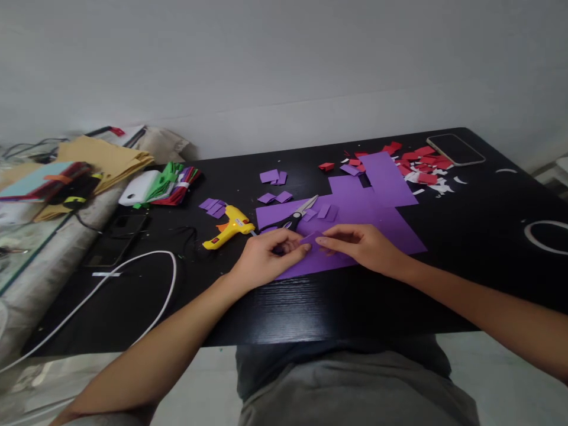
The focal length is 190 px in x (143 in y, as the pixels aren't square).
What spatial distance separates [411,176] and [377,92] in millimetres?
639

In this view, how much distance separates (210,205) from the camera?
1.526 ft

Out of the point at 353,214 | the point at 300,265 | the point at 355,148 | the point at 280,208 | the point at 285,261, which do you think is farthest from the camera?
the point at 355,148

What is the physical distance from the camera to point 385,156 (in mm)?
463

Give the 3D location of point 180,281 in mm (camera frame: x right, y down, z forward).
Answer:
(-202, 177, 391)

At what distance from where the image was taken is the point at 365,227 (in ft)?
0.897

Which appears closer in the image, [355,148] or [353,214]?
[353,214]

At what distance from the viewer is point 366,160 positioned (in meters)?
0.468

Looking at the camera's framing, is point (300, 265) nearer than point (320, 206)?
Yes

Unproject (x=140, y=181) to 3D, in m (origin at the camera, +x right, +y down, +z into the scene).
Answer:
(-0.398, -0.116, 0.562)

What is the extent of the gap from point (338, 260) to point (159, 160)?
711 millimetres

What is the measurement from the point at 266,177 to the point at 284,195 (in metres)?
0.091

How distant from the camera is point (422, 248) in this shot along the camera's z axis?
323 mm

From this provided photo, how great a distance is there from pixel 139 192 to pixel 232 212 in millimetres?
294

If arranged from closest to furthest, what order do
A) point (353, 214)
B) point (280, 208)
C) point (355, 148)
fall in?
point (353, 214), point (280, 208), point (355, 148)

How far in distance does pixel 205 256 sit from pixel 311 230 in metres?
0.229

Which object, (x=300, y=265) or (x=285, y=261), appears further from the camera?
(x=300, y=265)

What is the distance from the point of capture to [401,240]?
0.335 metres

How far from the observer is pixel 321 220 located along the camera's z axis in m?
0.393

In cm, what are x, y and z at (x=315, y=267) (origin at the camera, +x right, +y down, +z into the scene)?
(5.6, 12.7, 32.7)

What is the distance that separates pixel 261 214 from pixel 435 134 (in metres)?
0.556

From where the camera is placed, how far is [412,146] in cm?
47.7

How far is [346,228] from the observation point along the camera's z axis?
0.927 ft
